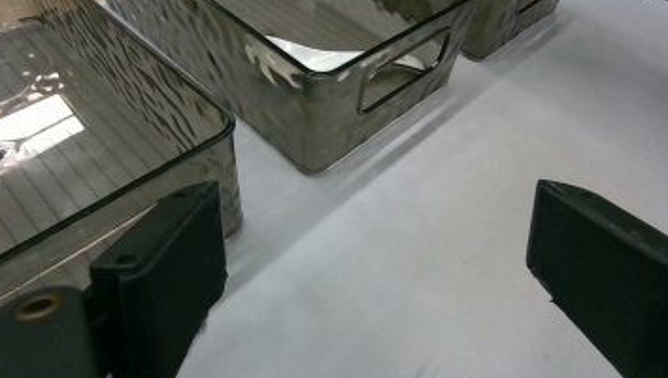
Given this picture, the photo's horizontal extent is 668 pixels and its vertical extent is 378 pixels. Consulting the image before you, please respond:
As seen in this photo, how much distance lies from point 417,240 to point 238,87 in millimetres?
139

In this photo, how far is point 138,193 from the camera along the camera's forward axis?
0.14 meters

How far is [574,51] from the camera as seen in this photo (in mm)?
360

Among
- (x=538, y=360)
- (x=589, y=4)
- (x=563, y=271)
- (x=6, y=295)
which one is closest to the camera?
(x=563, y=271)

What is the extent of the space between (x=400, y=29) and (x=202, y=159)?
0.23m

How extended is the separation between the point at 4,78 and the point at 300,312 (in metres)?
0.25

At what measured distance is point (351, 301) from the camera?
0.668 feet

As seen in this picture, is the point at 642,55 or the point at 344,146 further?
the point at 642,55

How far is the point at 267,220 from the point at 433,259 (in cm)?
9.3

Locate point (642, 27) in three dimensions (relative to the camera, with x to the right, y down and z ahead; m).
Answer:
(0.314, -0.164, 0.398)

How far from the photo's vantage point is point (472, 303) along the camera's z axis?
0.680 feet

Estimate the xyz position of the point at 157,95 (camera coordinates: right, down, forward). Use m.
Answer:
(-0.092, -0.049, 0.215)

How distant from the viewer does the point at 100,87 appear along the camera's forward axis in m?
0.28

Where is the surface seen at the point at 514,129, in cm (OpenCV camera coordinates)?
(13.0, -4.3, 28.9)

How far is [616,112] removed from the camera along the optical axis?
1.023 feet

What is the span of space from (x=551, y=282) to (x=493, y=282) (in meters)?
0.14

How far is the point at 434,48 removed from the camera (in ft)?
0.88

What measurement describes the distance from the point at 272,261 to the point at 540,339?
0.14 metres

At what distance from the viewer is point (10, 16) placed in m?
0.30

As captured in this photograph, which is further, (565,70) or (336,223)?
(565,70)

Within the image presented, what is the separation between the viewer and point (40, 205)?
218mm

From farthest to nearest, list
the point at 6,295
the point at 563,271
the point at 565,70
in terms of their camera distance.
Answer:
the point at 565,70 → the point at 6,295 → the point at 563,271
